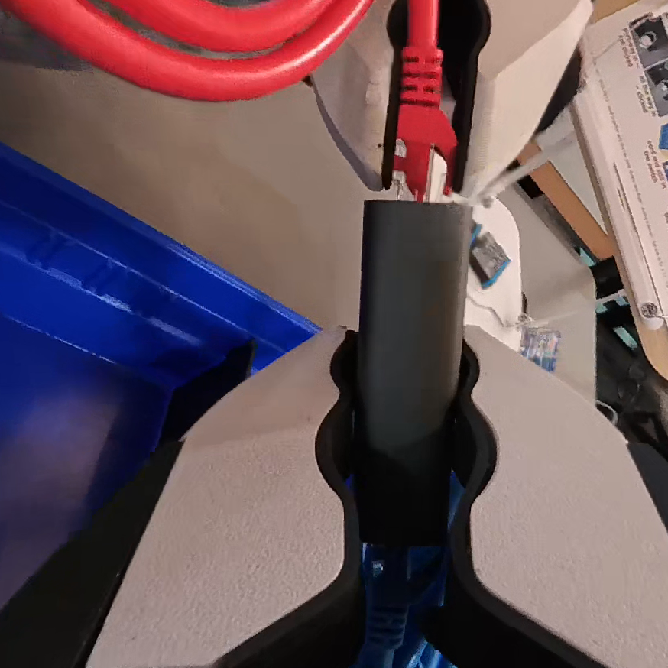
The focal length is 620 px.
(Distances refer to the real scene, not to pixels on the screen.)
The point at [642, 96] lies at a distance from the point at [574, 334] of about 33 centimeters.
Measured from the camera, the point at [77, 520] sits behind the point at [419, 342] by 21 centimeters.
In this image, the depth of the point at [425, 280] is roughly 10 centimeters.
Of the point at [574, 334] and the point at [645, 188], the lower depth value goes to the point at [645, 188].
